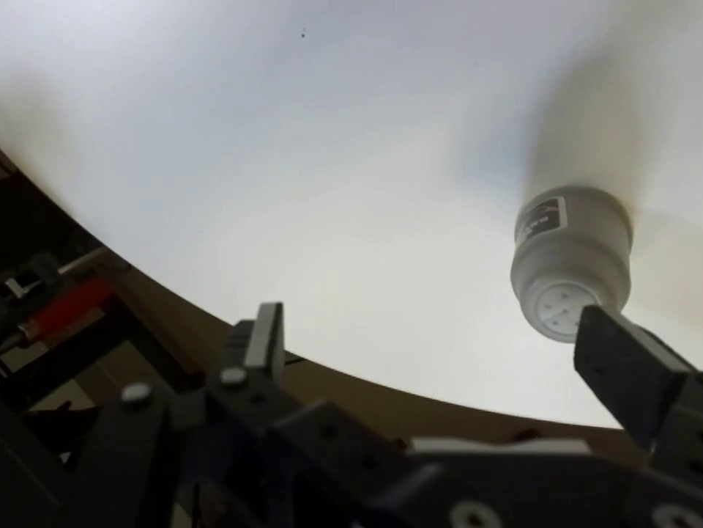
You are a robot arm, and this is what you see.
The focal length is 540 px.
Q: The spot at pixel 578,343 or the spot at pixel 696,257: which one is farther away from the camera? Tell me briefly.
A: The spot at pixel 696,257 is the more distant one.
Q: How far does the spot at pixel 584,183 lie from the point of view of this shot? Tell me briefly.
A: About 23.8 cm from the camera.
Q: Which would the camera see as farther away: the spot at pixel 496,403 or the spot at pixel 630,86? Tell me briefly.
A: the spot at pixel 496,403
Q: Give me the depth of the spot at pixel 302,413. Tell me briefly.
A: The camera is 9.8 cm from the spot at pixel 302,413.
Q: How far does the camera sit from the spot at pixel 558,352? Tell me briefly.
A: Somewhere near 28.1 cm.
